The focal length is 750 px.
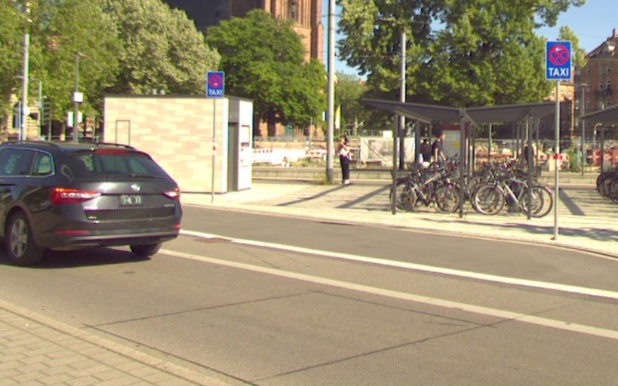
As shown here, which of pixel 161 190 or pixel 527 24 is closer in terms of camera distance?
pixel 161 190

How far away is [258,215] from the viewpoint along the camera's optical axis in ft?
55.0

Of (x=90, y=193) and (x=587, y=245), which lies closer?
(x=90, y=193)

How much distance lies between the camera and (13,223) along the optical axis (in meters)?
9.55

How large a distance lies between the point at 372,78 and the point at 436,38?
6.41 meters

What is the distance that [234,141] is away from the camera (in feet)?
78.8

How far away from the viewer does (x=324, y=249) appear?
458 inches

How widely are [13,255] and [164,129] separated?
45.3ft

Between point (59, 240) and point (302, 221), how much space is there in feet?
23.5

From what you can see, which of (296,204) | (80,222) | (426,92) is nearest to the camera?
(80,222)

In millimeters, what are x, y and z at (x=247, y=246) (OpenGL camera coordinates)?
(-913, -791, -11991)

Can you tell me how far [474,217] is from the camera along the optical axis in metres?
16.7

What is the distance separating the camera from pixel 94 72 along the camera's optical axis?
6796 cm

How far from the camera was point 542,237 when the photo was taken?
41.1 ft

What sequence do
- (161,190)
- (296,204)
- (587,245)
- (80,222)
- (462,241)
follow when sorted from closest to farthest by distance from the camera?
(80,222)
(161,190)
(587,245)
(462,241)
(296,204)

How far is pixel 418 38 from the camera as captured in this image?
6433cm

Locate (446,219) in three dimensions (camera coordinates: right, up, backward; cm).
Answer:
(304, -58, -1645)

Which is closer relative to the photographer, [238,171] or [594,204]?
[594,204]

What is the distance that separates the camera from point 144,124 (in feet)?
75.8

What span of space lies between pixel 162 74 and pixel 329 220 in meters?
61.2

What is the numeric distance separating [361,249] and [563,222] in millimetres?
6493

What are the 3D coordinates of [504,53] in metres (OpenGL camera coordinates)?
(15.23, 10.50, -56.58)

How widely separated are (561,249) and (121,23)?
6914cm
